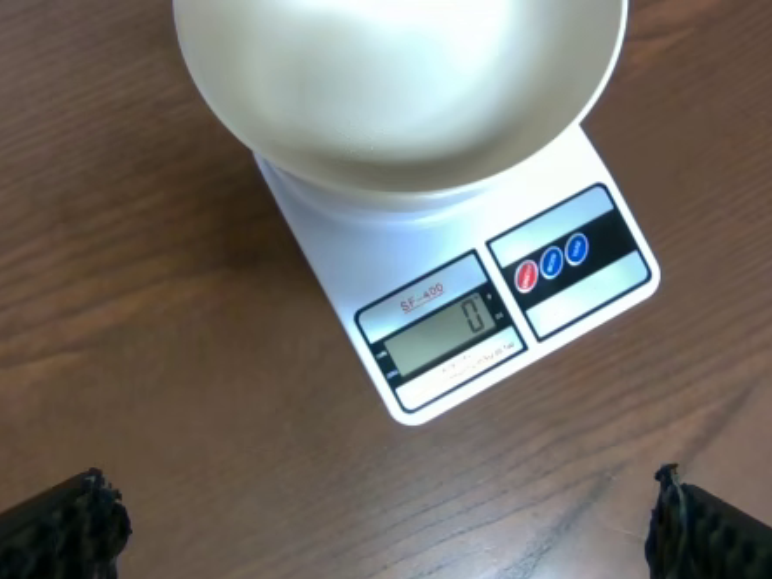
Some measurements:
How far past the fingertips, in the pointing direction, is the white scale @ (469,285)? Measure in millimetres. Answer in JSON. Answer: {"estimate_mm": 181}
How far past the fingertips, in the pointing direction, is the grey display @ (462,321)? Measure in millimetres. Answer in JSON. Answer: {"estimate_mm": 173}
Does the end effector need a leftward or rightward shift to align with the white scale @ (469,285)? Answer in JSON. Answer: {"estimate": "right"}
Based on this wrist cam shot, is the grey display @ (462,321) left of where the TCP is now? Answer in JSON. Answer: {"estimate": false}
